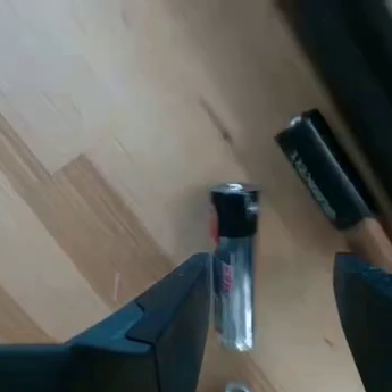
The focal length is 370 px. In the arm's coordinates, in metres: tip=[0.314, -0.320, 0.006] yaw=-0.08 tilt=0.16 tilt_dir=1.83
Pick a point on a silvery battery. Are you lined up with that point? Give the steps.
Silvery battery: pixel (235, 278)
Spot straight below the gripper: (276, 254)
Offset right in the image ≈ -0.013 m
Offset up in the image ≈ -0.005 m
Image right, in the arm's axes = (cos(yaw), sin(yaw)) = (cos(-0.08), sin(-0.08)) = (0.997, -0.080)
Image up, in the arm's axes = (-sin(yaw), cos(yaw)) = (0.080, 0.997)
Move = offset right × image right + offset up × image up = -0.013 × (0.997, -0.080) + (-0.005) × (0.080, 0.997) = (-0.013, -0.004) m
Goal = tip + move = (0.314, -0.320) + (-0.013, -0.004) = (0.301, -0.324) m
Distance to move = √((-0.013)² + (-0.004)²) = 0.014 m
Lined up (within 0.02 m)? 0.014 < 0.02, so yes
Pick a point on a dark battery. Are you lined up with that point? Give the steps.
Dark battery: pixel (327, 181)
Spot straight below the gripper: (276, 254)
Offset right in the image ≈ 0.014 m
Offset up in the image ≈ 0.026 m
Image right, in the arm's axes = (cos(yaw), sin(yaw)) = (cos(-0.08), sin(-0.08)) = (0.997, -0.080)
Image up, in the arm's axes = (-sin(yaw), cos(yaw)) = (0.080, 0.997)
Move = offset right × image right + offset up × image up = 0.014 × (0.997, -0.080) + 0.026 × (0.080, 0.997) = (0.016, 0.025) m
Goal = tip + move = (0.314, -0.320) + (0.016, 0.025) = (0.330, -0.295) m
Distance to move = √(0.016² + 0.025²) = 0.030 m
Lined up (within 0.02 m)? 0.030 ≥ 0.02, so no
